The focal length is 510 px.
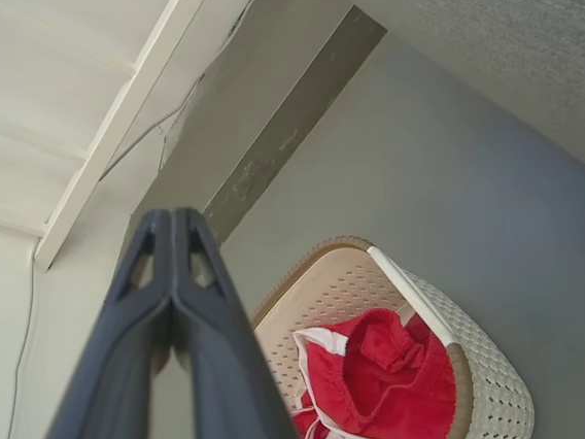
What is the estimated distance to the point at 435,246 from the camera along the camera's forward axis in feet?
2.02

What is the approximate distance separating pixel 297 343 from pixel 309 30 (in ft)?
1.57

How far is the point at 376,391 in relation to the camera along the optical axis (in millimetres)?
521

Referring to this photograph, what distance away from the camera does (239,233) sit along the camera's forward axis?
901mm

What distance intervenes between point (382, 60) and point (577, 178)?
1.051ft

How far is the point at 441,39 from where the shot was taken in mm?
347

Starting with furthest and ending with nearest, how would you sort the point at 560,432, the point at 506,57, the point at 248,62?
the point at 248,62
the point at 560,432
the point at 506,57

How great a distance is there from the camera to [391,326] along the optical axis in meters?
0.53

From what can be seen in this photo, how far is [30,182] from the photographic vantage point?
38.78 inches

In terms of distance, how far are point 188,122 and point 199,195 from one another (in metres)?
0.21

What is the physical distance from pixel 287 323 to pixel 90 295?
2.120ft

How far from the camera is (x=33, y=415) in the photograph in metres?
0.96

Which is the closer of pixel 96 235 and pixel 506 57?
pixel 506 57

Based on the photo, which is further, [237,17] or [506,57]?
[237,17]

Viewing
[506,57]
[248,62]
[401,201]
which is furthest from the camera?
[248,62]

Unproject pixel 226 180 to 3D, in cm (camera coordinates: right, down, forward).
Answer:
(-11.1, -6.5, 86.4)

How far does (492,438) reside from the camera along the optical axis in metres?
0.42

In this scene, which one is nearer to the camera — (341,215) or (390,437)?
(390,437)

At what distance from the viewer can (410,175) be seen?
26.41 inches

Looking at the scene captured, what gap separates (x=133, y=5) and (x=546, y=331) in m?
0.88

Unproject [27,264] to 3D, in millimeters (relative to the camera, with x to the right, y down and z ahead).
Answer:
(-545, 100, 975)

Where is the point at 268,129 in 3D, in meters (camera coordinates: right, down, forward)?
(-0.038, -0.144, 0.826)

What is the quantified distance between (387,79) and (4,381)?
88.9cm
